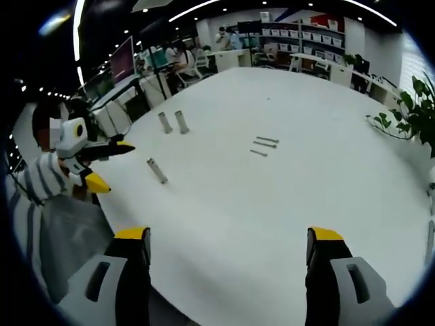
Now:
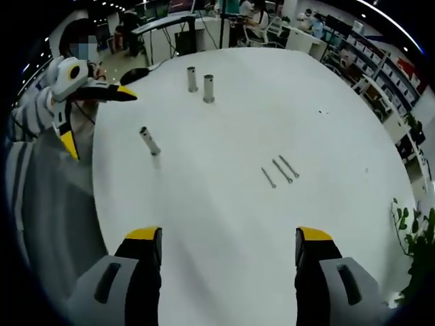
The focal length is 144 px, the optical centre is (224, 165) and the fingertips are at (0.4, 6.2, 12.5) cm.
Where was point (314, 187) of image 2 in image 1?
[294, 141]
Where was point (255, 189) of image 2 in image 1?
[253, 163]
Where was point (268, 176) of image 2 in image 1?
[257, 152]
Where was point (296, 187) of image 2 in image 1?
[281, 149]
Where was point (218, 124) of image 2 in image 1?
[201, 142]
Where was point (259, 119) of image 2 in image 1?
[228, 124]
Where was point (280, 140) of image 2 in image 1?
[251, 129]
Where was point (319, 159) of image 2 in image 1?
[286, 124]
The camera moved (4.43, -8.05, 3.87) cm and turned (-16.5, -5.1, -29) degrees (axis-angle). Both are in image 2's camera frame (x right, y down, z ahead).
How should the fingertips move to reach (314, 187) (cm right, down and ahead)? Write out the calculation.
Same point in image 1: (294, 141)
Lens distortion: large, but it mostly cancels out here
Without the rotation = (294, 141) rotated by (16.5, 5.1, 29) degrees = (329, 141)
Parallax in y = 141 - 187 = -46 px
Pixels from centre = 141 - 165 = -24 px
Depth = (focal length * move down - pixels from centre * move ahead) / parallax = (144 * (-8.05) - (-24) * 3.87) / (-46) = (-1159.2 - (-92.88)) / (-46) = -1066.32 / (-46) = 23.2 cm
Right of the camera ~ 17.0 cm
Down from the camera ~ 4.1 cm
From the fingertips = (right, down, depth) - fingertips = (17.0, 4.1, 23.2) - (0.4, 6.2, 12.5) = (16.6, -2.1, 10.7) cm
Would closing now pinch that exact spot? no
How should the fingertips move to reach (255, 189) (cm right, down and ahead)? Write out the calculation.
Same point in image 1: (253, 163)
Lens distortion: small
Without the rotation = (253, 163) rotated by (16.5, 5.1, 29) degrees = (275, 140)
Parallax in y = 140 - 189 = -49 px
Pixels from centre = 140 - 165 = -25 px
Depth = (focal length * move down - pixels from centre * move ahead) / parallax = (144 * (-8.05) - (-25) * 3.87) / (-49) = (-1159.2 - (-96.75)) / (-49) = -1062.45 / (-49) = 21.7 cm
Right of the camera ~ 4.9 cm
Down from the camera ~ 3.6 cm
From the fingertips = (right, down, depth) - fingertips = (4.9, 3.6, 21.7) - (0.4, 6.2, 12.5) = (4.5, -2.6, 9.2) cm
Would closing now pinch that exact spot? no
